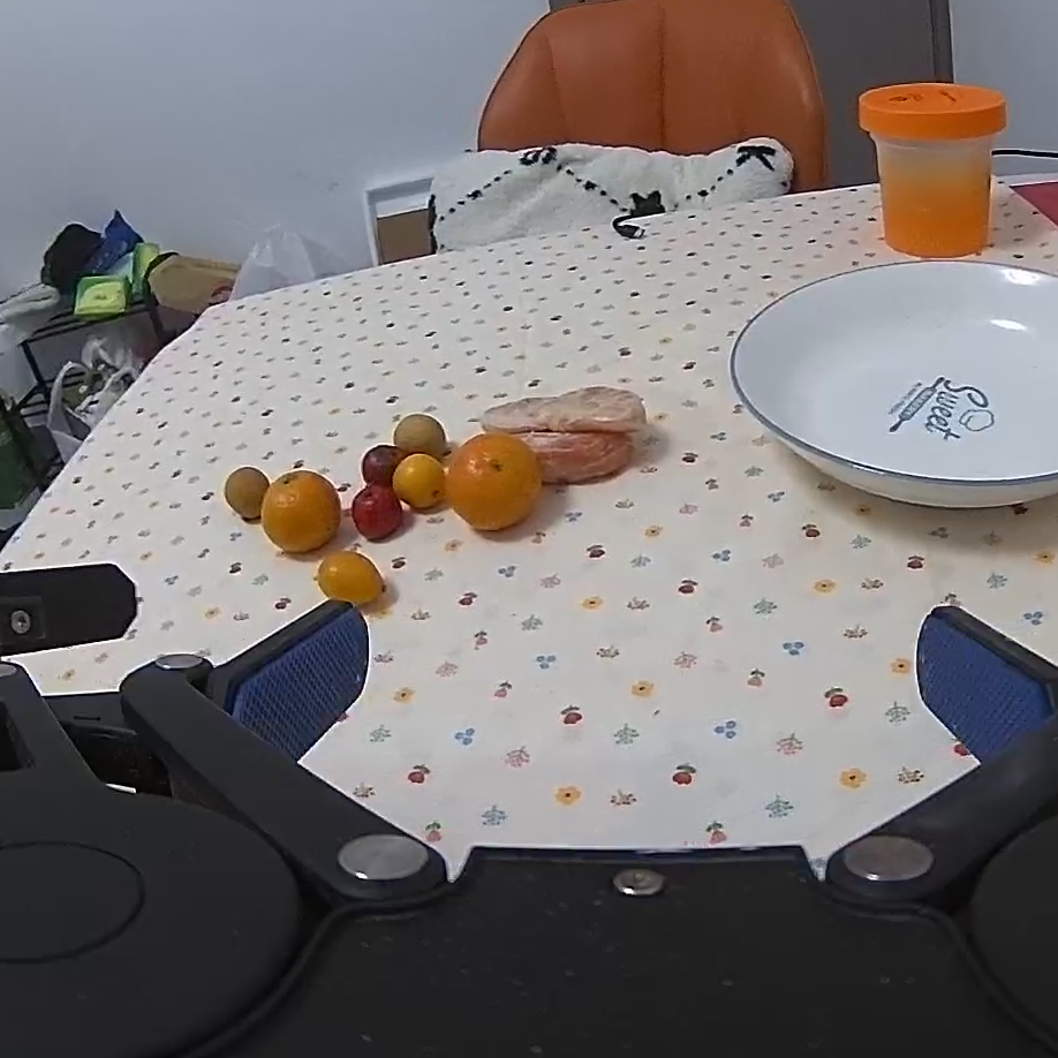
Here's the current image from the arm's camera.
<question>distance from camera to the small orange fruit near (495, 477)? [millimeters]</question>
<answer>Roughly 353 mm</answer>
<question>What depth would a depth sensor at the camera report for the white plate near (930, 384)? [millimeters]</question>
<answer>Roughly 404 mm</answer>
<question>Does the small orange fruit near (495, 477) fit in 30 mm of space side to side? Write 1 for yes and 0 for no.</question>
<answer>0</answer>
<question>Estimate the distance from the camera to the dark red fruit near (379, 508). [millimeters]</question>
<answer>Roughly 370 mm</answer>
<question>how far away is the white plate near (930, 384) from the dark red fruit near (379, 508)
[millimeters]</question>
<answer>Roughly 266 mm</answer>
